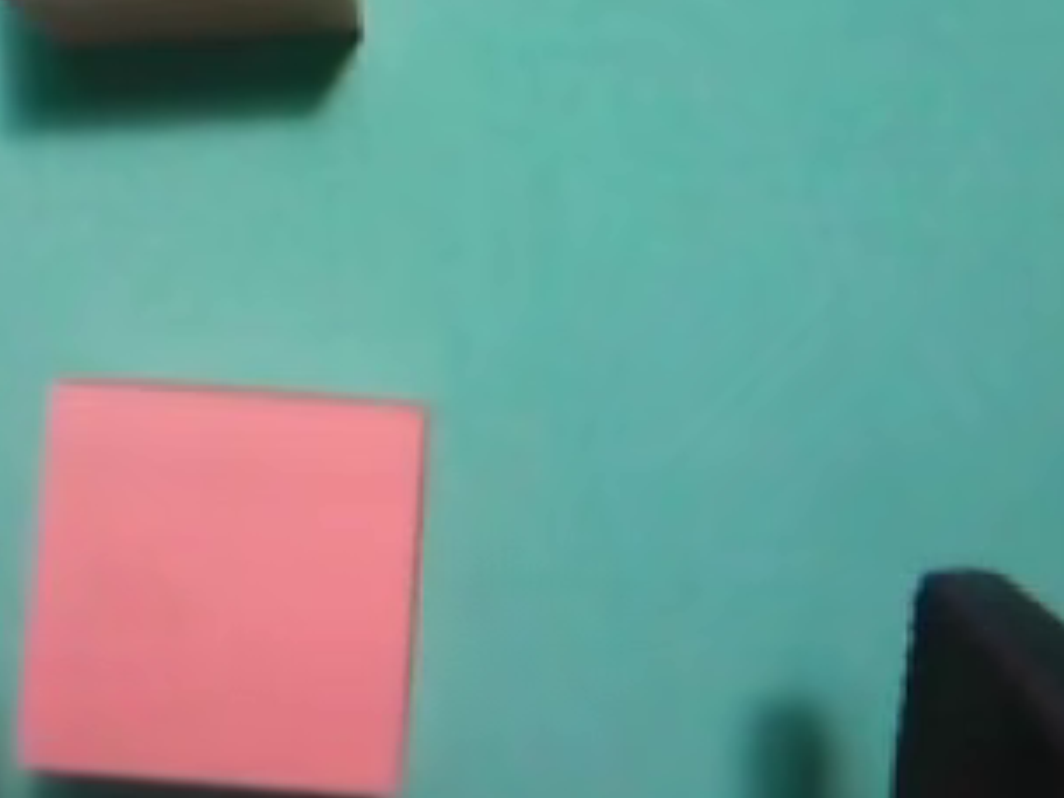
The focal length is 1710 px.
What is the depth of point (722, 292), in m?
0.170
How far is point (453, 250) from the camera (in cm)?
16.9
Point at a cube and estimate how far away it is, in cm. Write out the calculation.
Position in the image: (225, 554)
Opposite edges: (207, 787), (239, 392)
Size in pixels = sqrt((239 - 207)^2 + (787 - 392)^2) = 396 px
True size ≈ 3.0 cm
Depth = focal length * true size / size in pixels = 1710 * 3.0 / 396 = 13.0 cm
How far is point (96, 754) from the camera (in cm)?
13.2
